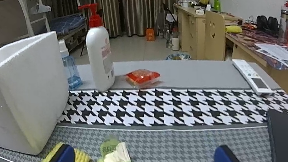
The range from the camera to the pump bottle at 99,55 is 11.4 inches.
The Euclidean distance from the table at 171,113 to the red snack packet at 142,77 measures 4.0 inches.
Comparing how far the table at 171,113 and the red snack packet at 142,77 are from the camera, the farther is the red snack packet.
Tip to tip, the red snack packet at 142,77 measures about 2.6 inches.
